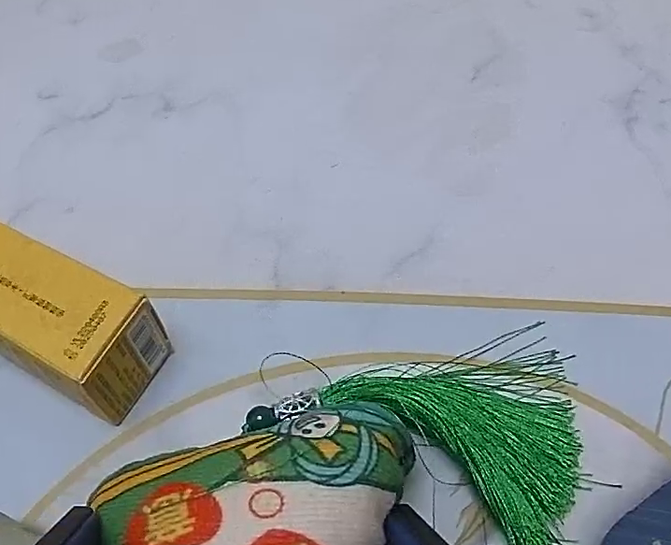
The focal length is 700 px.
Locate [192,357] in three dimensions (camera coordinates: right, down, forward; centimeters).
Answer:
(-4.3, 2.5, 20.5)

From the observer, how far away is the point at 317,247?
22.7 cm

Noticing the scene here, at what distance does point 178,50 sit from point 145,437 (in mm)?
179

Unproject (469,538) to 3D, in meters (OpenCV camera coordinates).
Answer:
(0.036, 0.068, 0.171)

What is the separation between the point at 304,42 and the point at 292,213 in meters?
0.096

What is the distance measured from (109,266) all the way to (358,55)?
0.446 ft

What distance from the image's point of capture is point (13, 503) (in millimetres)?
179

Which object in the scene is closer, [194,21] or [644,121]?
[644,121]

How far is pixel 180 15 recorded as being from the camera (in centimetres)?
30.9

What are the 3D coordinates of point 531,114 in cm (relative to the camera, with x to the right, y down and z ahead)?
(7.6, -6.2, 26.0)

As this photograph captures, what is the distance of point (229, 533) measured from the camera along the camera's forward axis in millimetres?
117

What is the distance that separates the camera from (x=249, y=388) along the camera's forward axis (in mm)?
198

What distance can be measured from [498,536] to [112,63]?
0.247 m

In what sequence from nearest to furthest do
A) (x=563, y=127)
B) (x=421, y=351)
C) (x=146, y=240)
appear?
(x=421, y=351)
(x=146, y=240)
(x=563, y=127)

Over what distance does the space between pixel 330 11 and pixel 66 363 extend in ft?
0.675

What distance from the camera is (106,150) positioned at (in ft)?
0.850

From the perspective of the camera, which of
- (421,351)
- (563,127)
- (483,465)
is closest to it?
(483,465)

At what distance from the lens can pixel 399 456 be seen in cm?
13.9

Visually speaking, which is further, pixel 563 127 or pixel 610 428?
pixel 563 127

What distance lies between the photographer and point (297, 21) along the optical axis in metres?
0.299

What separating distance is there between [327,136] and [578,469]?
0.145 meters

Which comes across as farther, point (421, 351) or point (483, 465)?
point (421, 351)

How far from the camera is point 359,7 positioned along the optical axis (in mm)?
304
